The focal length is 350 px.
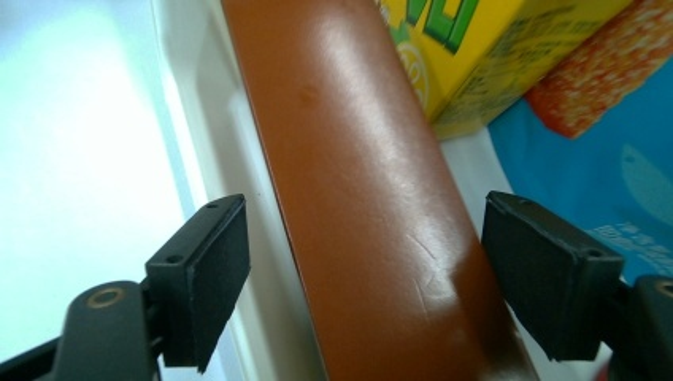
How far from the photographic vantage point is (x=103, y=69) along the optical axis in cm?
15.6

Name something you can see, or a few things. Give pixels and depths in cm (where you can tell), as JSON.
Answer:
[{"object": "brown box", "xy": [373, 181]}, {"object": "white table", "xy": [70, 159], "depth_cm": 14.3}, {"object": "yellow carton", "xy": [467, 54], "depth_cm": 10.4}, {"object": "orange speckled packet", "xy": [597, 67], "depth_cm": 10.8}, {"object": "white tray", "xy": [215, 143], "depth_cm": 14.8}, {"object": "blue bag", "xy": [603, 191], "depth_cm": 11.9}]

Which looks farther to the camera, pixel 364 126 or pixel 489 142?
pixel 489 142

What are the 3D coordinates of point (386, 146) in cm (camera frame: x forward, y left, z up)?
(10.3, -1.5, 1.3)

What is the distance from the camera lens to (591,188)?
12.3cm

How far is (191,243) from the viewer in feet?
0.233

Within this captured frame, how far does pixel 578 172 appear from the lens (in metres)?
0.124

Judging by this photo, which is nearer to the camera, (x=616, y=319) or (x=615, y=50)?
(x=616, y=319)

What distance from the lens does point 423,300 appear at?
0.257 ft

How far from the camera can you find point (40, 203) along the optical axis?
13.6 centimetres

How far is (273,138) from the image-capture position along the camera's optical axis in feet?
0.282

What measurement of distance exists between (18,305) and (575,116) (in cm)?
21.2

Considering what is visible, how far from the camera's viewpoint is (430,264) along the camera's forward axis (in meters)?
0.081

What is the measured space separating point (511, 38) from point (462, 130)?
2.40 inches

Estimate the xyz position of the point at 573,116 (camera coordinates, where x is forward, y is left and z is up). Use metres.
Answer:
(0.120, -0.084, 0.026)

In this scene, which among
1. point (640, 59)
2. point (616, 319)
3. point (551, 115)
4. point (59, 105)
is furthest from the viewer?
point (59, 105)

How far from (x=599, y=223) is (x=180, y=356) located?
146mm

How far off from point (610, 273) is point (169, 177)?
0.486 ft
